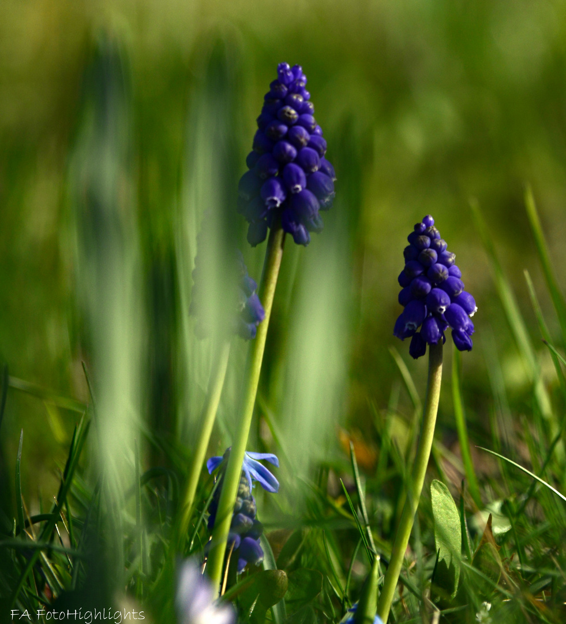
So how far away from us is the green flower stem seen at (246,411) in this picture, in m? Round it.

0.19

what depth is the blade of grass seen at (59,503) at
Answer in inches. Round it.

8

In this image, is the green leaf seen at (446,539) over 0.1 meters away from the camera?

yes

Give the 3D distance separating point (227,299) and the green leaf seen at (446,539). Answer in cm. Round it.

7

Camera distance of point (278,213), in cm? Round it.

20

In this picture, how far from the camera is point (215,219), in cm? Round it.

20

